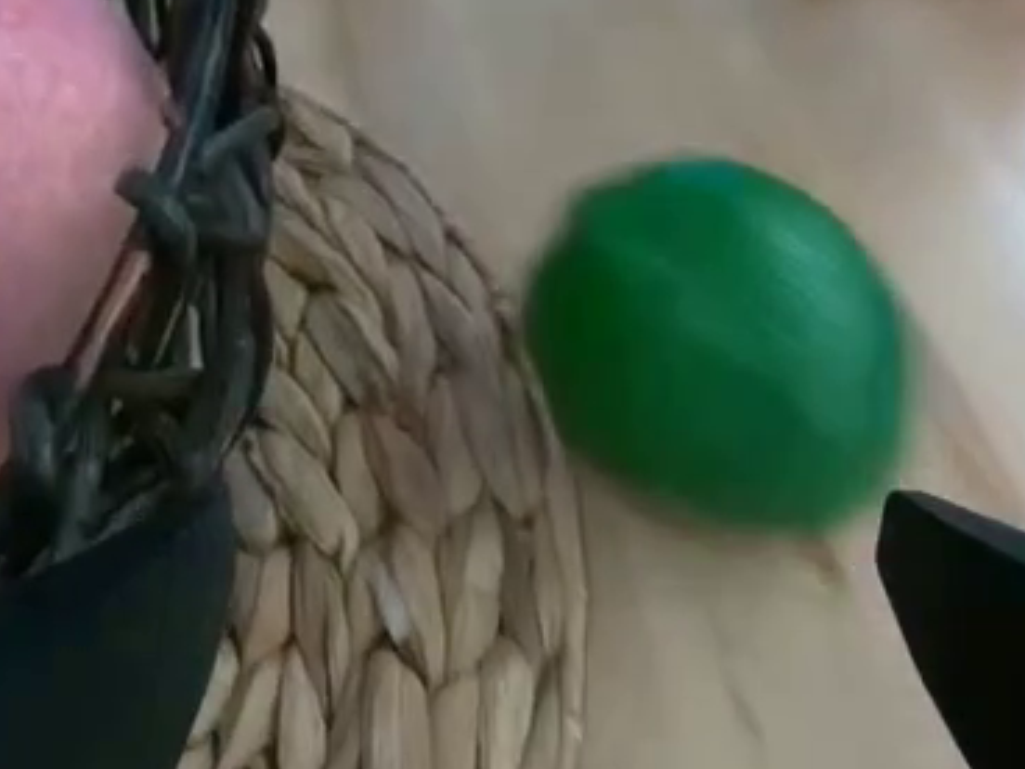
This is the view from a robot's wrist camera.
Query: The lime @ (x=711, y=313) — how wide is it in reality? Tell me briefly.
Result: I'd estimate 0.078m.
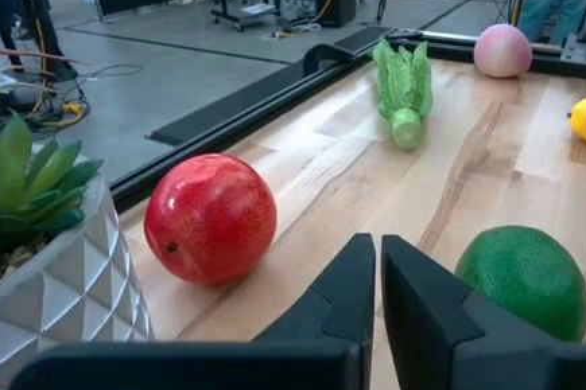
Query: The red apple — how wide is it in reality? Tell me briefly.
Result: I'd estimate 0.079m.
